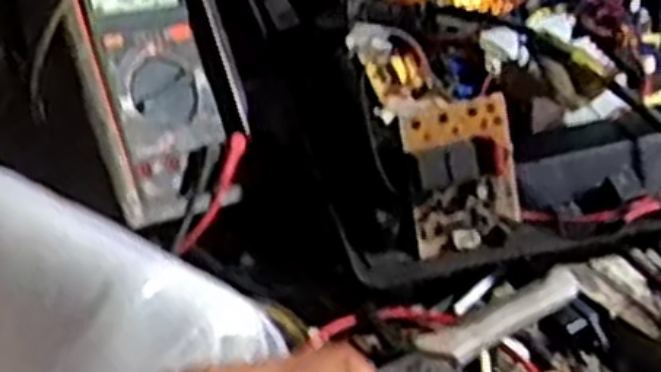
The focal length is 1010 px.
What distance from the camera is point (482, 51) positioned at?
584 mm

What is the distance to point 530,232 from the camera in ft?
1.855

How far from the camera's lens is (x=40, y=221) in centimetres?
37.4

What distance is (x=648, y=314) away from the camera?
21.21 inches

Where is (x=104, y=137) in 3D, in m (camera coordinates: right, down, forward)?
(-0.120, -0.025, 0.528)

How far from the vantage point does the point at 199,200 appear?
55.3 centimetres

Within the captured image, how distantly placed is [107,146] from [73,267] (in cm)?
17.3

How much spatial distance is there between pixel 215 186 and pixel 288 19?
154mm

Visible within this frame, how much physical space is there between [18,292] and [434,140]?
0.824 ft

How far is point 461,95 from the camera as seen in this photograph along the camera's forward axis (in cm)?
56.6

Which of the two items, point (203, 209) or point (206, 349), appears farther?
point (203, 209)

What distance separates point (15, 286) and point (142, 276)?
0.158 ft

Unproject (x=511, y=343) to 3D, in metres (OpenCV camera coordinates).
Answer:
(0.088, 0.077, 0.531)

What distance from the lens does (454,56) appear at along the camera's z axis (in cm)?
58.1

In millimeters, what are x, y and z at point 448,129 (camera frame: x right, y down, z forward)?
(61, -30, 543)

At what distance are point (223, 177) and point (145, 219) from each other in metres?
0.058

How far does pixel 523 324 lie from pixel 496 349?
0.059 feet

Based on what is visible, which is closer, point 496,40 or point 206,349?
point 206,349

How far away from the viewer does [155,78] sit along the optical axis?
22.39 inches

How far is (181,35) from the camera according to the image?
1.918 feet
